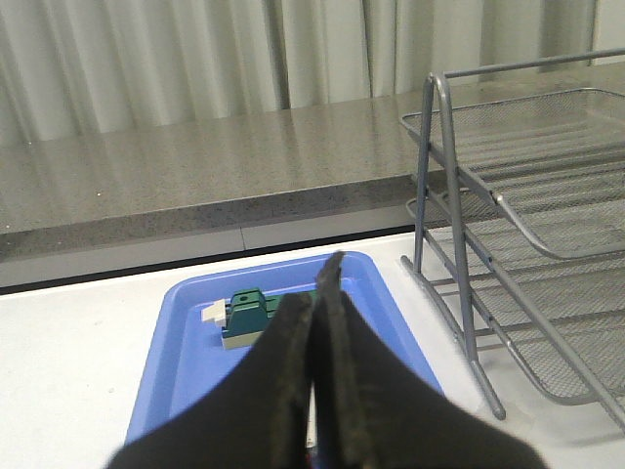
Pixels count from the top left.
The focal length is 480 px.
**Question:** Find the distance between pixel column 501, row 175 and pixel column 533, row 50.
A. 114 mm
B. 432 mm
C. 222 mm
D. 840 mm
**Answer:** D

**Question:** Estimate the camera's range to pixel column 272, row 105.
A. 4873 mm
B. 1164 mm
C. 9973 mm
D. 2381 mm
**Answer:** B

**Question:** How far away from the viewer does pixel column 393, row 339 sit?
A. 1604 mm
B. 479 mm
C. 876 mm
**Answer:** B

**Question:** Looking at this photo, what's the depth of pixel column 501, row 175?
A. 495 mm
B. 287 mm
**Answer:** A

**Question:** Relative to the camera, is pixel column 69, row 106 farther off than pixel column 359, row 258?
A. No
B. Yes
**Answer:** B

